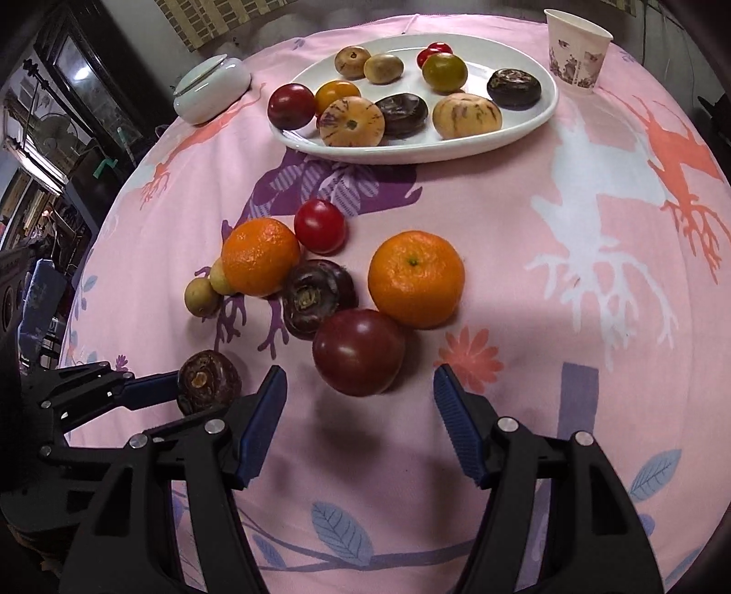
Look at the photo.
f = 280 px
**Question:** The point at (454, 91): how much farther than the point at (509, 280) (millimetres)? Tell me briefly.
**Answer:** Something like 61 millimetres.

**Question:** How far is the point at (301, 162) from me, looking through this camera (millimetres)? Tell me briefly.
**Answer:** Its depth is about 208 millimetres.

**Question:** The point at (173, 490) farther than the point at (241, 461) by (millimetres)? Tell me briefly.
**Answer:** Something like 66 millimetres.

**Question:** Checking: how far is the point at (392, 213) from my camera right now (millimetres)? Tell me briefly.
**Answer:** Roughly 166 millimetres.

**Question:** what depth is the point at (140, 388) at
I need it in millimetres. Tell me briefly.
**Answer:** Approximately 117 millimetres.

**Question:** Between the point at (140, 388) and the point at (173, 490), what's the distance (millimetres)? Tell me briefly.
**Answer:** My estimate is 86 millimetres.

